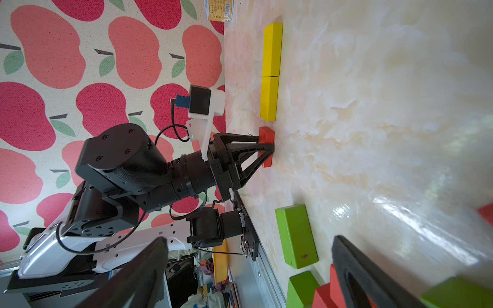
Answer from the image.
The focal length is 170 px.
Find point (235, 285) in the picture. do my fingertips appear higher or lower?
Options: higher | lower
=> higher
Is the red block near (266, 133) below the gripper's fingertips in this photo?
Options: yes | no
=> no
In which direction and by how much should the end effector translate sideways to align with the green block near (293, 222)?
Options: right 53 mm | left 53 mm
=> right 53 mm
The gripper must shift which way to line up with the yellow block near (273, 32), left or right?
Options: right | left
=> right
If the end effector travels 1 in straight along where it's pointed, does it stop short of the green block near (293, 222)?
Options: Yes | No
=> Yes
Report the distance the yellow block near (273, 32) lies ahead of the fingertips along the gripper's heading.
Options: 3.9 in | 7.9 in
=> 7.9 in
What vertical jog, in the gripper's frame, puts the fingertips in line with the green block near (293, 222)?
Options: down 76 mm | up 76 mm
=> down 76 mm
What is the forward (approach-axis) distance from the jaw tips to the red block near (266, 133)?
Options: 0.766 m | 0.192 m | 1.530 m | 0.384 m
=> 0.192 m
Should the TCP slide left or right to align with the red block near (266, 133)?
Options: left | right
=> right
